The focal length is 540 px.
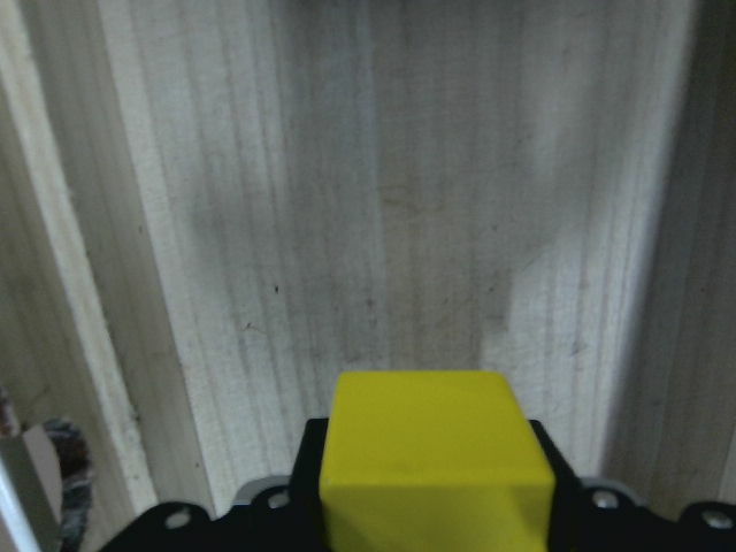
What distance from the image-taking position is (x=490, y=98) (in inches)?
6.18

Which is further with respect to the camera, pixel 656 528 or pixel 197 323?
pixel 197 323

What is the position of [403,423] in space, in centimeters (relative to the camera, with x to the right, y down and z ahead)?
(0.6, 3.5, 12.8)

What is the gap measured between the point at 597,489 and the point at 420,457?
0.037 meters

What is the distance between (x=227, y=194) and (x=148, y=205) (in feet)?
0.077

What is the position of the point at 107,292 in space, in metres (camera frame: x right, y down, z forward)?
(-0.085, 0.006, 0.170)

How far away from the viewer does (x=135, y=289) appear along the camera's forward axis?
17.1cm

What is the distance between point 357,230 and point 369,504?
0.086 metres

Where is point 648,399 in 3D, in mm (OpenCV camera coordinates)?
(100, 46, 198)

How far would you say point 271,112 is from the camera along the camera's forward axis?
0.512 ft

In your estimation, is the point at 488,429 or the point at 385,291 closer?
the point at 488,429

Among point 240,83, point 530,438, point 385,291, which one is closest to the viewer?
point 530,438

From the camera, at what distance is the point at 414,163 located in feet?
0.536

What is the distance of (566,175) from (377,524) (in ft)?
0.376

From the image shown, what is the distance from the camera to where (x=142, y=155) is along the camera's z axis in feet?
0.517

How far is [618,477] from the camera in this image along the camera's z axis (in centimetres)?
21.2

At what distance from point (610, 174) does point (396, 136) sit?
0.067m

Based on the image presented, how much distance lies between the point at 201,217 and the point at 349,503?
9.8 centimetres

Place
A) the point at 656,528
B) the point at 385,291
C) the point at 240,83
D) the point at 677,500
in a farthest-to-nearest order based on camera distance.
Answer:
the point at 677,500 > the point at 385,291 > the point at 240,83 > the point at 656,528

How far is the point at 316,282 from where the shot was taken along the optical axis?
0.577ft

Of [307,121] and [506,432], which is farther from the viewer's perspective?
[307,121]

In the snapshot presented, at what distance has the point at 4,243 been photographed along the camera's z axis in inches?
6.15

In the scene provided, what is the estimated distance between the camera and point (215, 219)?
167 mm
